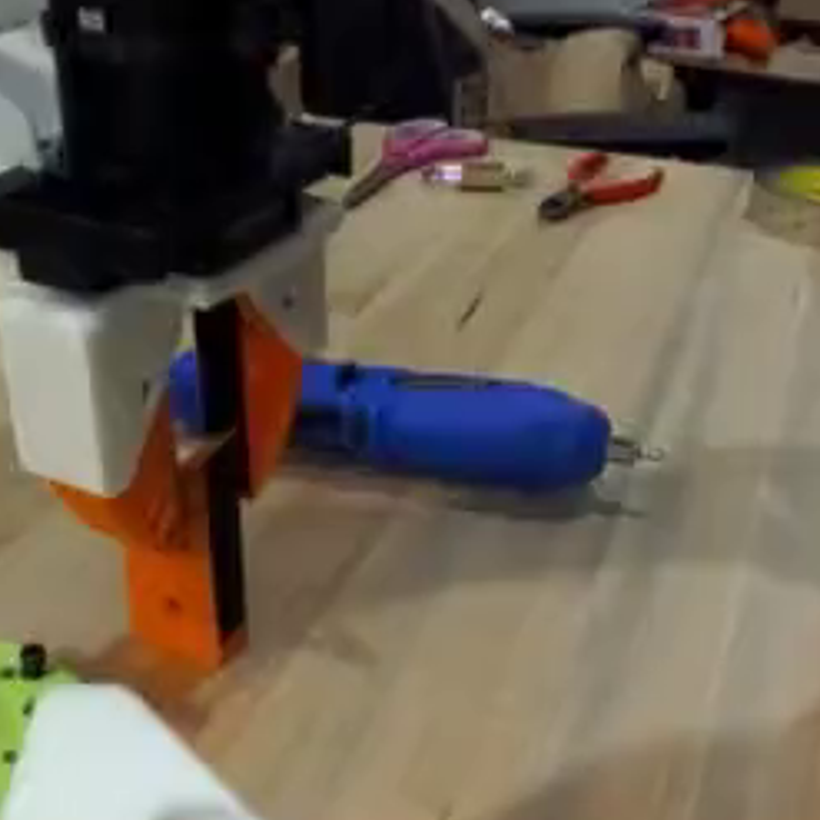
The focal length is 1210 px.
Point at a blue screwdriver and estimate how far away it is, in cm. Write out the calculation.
Location: (463, 429)
Edges: (471, 482), (483, 380)
Apparent size = √((483 − 471)² + (482 − 380)²) = 103 px
Real size ≈ 4.4 cm
Depth = focal length × real size ÷ apparent size = 1210 × 4.4 ÷ 103 = 51.7 cm
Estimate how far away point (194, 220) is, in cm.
31.3
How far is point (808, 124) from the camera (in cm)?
198.5
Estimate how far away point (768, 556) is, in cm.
49.5
